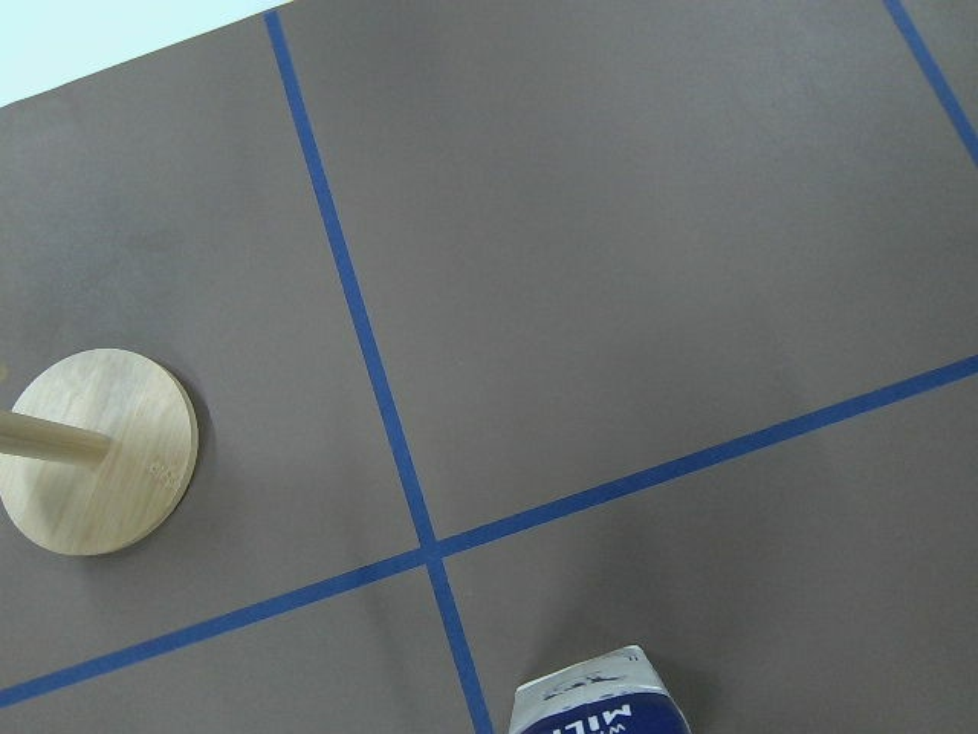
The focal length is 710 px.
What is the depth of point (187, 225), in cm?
48.1
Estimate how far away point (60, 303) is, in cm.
47.7
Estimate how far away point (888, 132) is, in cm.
44.8
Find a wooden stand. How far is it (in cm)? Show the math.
Pixel: (100, 453)
Endpoints: (99, 349), (99, 554)
Span in pixels = 554 - 349 = 205 px
Actual span ~ 12.7 cm
Depth = focal length * actual span / span in pixels = 710 * 12.7 / 205 = 44.0 cm
